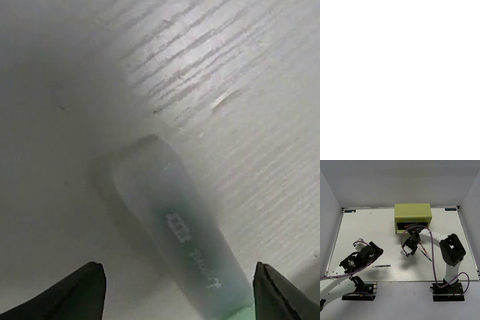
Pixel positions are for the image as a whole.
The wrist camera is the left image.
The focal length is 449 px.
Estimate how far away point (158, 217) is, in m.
0.16
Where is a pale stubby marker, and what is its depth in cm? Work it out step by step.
Position in the image: (183, 237)
Edge pixels: (171, 273), (224, 240)
Size in the image = √((224 − 171)² + (273 − 240)²) = 62 px
True size ≈ 2.4 cm
Depth = focal length × true size / size in the image = 449 × 2.4 / 62 = 17.4 cm
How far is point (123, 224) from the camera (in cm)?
16.3
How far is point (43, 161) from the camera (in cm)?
14.5
